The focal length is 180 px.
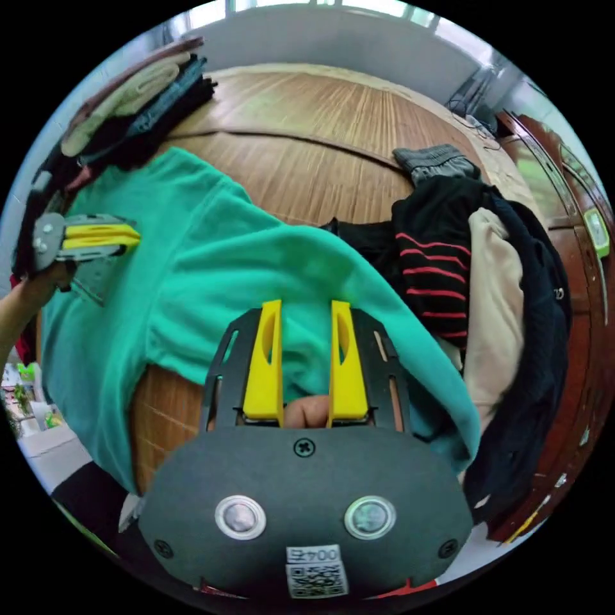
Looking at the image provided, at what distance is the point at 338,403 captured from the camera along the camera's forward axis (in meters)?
0.063

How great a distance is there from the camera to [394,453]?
0.135ft

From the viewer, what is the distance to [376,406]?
0.199 ft

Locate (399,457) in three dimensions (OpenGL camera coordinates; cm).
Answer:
(2.7, -4.5, -4.0)

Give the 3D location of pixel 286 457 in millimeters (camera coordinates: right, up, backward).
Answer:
(-7, -43, -42)

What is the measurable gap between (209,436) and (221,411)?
1.4cm

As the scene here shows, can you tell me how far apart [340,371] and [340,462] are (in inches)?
1.51

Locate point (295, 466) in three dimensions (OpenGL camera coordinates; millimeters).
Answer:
(-4, -44, -40)

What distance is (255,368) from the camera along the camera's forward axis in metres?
0.075

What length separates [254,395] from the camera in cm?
6.5

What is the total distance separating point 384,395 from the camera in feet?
0.210

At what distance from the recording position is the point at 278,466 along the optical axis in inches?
1.56

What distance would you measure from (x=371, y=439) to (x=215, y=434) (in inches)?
1.98

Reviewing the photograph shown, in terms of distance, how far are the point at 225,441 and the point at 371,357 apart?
69 millimetres

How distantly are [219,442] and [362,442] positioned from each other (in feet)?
0.148

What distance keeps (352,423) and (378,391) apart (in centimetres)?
1.7

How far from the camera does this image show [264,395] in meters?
0.065

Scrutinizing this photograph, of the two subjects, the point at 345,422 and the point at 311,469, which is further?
the point at 345,422

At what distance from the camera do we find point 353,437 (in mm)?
46
